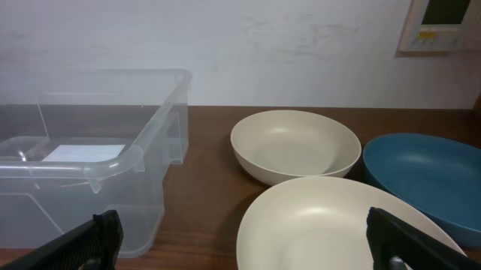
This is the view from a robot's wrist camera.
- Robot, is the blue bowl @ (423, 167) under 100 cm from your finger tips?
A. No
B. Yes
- B. Yes
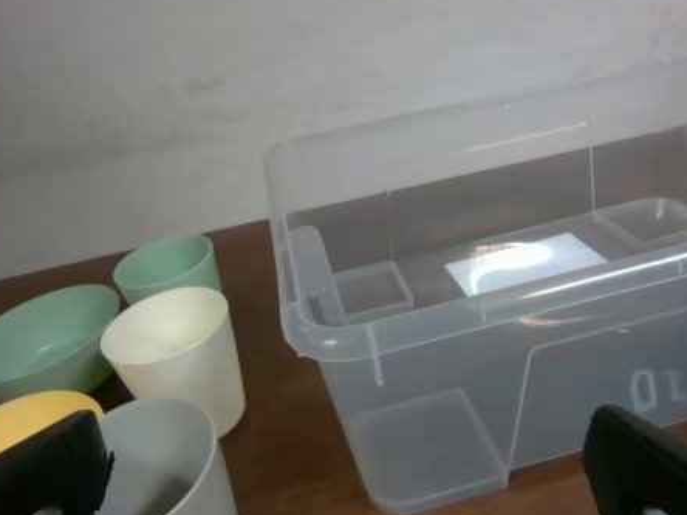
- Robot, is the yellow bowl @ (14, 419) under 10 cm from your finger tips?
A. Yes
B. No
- B. No
